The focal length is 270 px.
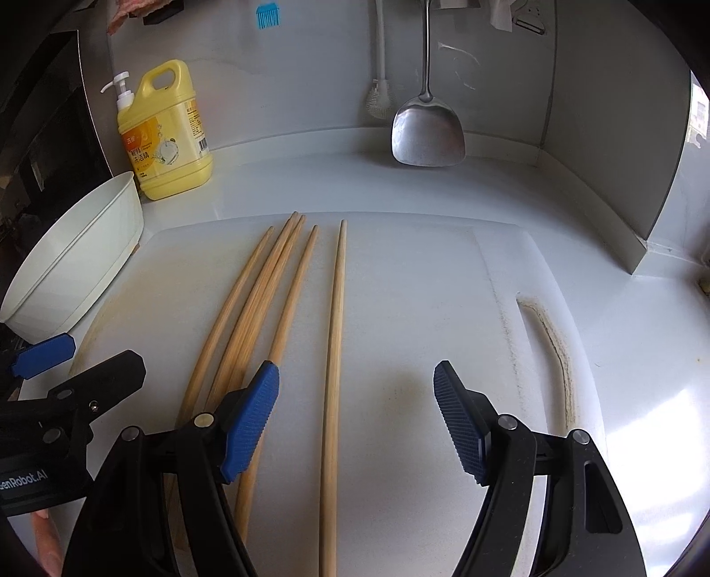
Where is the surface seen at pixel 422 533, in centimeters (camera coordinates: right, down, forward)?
(2.7, 9.5, 8.1)

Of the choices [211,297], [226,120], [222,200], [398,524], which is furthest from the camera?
[226,120]

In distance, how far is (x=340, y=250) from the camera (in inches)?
7.48

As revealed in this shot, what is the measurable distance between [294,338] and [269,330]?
0.02 m

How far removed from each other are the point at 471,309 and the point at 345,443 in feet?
0.34

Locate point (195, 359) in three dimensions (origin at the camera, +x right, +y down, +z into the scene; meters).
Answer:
(-0.096, 0.033, 0.139)

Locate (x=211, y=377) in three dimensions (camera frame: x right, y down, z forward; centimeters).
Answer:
(-7.9, 4.0, 13.0)

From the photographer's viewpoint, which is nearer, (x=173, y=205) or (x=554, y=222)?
(x=554, y=222)

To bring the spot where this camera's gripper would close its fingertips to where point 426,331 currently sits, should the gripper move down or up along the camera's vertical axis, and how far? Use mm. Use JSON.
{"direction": "up", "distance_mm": 21}

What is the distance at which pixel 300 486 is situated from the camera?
0.320 feet

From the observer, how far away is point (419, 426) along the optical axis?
0.11 m

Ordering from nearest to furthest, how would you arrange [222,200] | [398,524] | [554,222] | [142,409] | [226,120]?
[398,524], [142,409], [554,222], [222,200], [226,120]

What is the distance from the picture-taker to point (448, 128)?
273mm

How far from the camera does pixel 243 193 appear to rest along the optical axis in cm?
29.9

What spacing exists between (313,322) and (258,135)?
36.7 cm

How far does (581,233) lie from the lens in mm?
227

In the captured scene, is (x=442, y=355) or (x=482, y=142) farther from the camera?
(x=482, y=142)

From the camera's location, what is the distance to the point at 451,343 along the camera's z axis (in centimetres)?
14.1

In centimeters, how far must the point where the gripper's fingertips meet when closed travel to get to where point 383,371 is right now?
1.3

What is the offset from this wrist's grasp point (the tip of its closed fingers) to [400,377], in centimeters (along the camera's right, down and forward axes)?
(2.0, 0.0, 0.0)

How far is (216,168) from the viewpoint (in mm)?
379

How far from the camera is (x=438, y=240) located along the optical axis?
0.645 feet

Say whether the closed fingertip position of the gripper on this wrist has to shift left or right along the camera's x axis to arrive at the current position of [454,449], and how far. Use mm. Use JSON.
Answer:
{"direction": "right", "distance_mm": 43}

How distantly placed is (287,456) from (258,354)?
5.8cm

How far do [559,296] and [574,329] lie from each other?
0.094ft

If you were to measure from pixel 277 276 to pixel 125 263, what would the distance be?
8.93 inches
